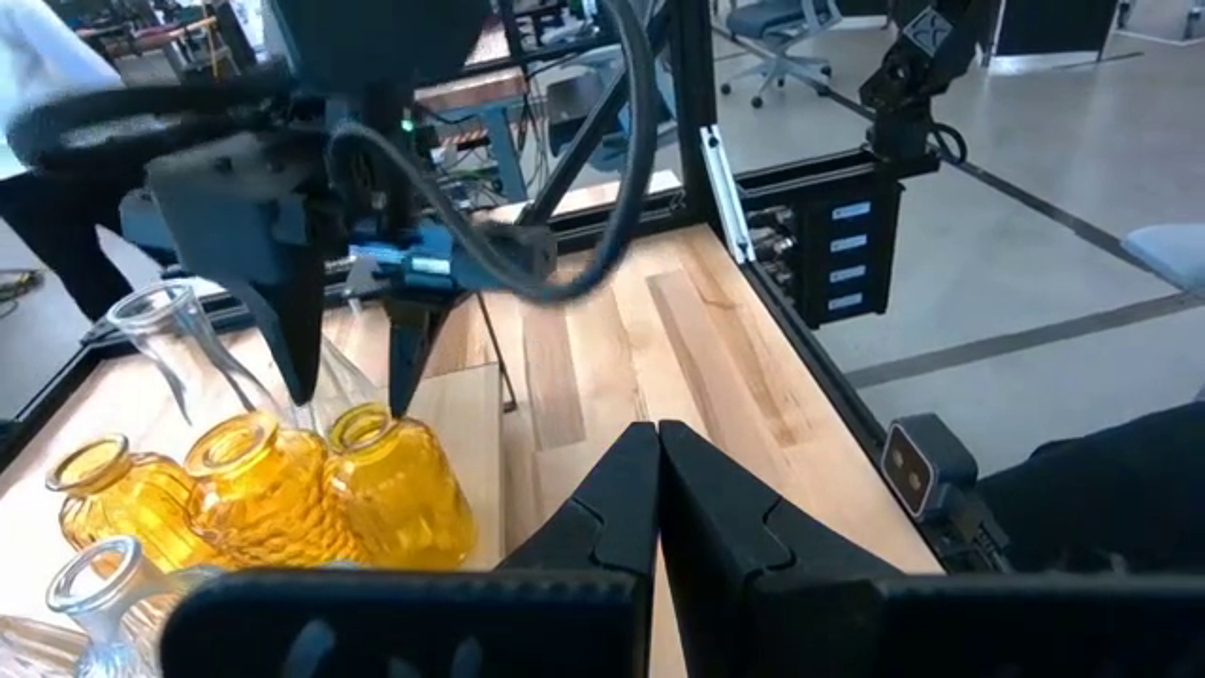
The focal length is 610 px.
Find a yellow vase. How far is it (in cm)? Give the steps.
Location: (390, 479)
Edge pixels: (347, 516), (448, 465)
Size in the image = √((448 − 347)² + (516 − 465)²) = 113 px
Real size ≈ 5.5 cm
Depth = focal length × real size ÷ size in the image = 610 × 5.5 ÷ 113 = 29.7 cm
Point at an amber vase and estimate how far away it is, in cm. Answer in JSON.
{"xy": [127, 488], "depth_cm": 29.6}
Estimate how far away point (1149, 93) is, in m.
2.902
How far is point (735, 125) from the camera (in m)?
3.378
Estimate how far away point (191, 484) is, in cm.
31.4
